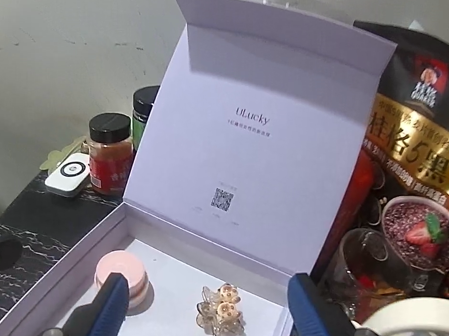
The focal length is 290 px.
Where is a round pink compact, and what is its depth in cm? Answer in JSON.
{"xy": [124, 262], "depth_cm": 28.8}
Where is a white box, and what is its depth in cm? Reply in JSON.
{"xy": [296, 77], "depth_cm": 26.7}
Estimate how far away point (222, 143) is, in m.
0.294
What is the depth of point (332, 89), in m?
0.257
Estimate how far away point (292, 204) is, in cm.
27.7
